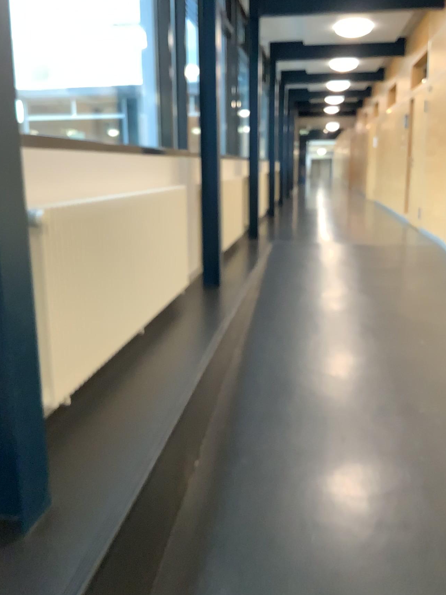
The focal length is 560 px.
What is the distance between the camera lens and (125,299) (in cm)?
288

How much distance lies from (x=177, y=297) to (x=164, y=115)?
4.67 feet

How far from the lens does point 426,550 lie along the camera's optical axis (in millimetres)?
2117

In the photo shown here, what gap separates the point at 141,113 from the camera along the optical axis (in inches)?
162

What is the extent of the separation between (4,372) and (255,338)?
2.78m

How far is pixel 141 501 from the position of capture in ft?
6.10

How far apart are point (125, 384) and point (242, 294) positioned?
202cm

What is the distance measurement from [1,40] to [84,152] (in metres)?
1.27

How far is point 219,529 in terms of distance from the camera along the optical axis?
224 centimetres

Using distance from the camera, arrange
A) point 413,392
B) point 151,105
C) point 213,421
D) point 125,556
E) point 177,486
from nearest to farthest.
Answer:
point 125,556 < point 177,486 < point 213,421 < point 413,392 < point 151,105

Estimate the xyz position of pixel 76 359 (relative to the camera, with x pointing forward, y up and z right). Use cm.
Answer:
(228, -25, -59)

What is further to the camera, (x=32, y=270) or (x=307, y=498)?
(x=307, y=498)

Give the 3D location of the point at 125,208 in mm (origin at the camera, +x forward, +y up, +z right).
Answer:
(2842, 452, -495)

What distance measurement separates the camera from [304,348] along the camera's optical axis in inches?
154

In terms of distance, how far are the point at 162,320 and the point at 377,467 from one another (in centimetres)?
161

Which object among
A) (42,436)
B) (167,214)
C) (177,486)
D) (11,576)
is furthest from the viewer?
(167,214)

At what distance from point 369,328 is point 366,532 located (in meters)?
2.24

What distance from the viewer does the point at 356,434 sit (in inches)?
113

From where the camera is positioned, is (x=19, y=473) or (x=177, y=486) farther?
(x=177, y=486)

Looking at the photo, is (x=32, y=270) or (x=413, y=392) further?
(x=413, y=392)

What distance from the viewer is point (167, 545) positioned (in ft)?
6.97

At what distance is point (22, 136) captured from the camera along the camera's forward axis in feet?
4.97

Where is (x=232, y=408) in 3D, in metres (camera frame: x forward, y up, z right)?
(3.16, -0.62, 0.05)
